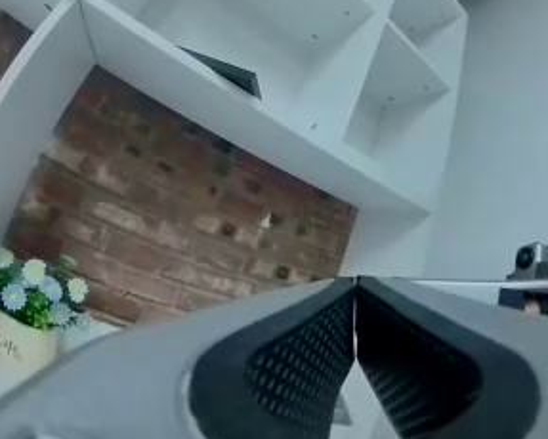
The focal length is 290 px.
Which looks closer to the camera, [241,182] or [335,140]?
[335,140]

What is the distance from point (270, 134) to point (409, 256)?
39.0cm

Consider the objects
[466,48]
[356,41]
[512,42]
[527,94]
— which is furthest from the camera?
[466,48]

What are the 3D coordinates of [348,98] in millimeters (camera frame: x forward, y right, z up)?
(447, 120, 204)

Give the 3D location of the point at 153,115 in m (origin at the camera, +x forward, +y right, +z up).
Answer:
(0.607, -0.269, 0.210)

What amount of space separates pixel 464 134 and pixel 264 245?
0.81 m

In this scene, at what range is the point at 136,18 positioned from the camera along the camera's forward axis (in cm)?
50.4

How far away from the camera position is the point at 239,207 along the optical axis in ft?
2.33

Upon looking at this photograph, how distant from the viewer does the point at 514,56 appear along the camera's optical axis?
28.12 inches

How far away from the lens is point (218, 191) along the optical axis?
27.06 inches

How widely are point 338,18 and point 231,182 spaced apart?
450 millimetres

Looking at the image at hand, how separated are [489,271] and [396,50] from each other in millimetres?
672

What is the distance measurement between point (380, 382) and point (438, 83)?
0.70m

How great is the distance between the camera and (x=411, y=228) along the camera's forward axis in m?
0.60

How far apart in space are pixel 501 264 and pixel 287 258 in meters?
0.60

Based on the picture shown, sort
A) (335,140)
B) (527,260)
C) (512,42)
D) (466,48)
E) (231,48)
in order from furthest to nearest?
(466,48) → (512,42) → (231,48) → (335,140) → (527,260)

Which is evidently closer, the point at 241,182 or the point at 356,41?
the point at 356,41

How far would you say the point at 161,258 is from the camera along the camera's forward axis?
65.6cm

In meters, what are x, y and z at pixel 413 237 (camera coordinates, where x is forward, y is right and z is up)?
(0.590, 0.297, -0.051)

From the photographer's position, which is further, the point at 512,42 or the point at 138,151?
the point at 512,42

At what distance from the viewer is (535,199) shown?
60.3cm

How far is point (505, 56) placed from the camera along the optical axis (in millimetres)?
753

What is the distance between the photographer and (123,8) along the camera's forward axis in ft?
1.37
